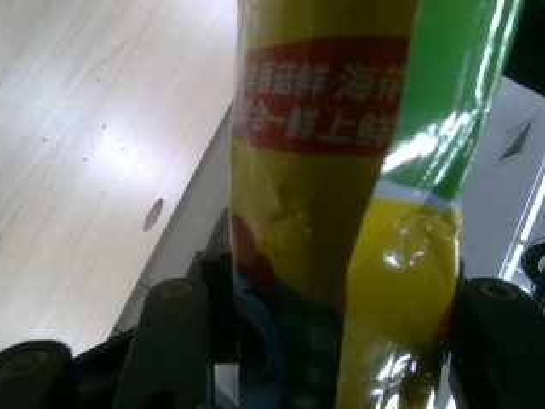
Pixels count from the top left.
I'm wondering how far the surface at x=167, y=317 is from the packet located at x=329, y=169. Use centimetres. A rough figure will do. 4 cm
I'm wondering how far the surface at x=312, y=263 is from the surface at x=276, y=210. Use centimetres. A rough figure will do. 1 cm
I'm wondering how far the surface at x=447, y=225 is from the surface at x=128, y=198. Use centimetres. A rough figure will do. 32 cm
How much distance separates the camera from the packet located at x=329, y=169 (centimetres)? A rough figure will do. 6 cm
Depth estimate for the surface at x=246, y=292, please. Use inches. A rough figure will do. 3 in
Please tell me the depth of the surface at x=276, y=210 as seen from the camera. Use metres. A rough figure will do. 0.06 m
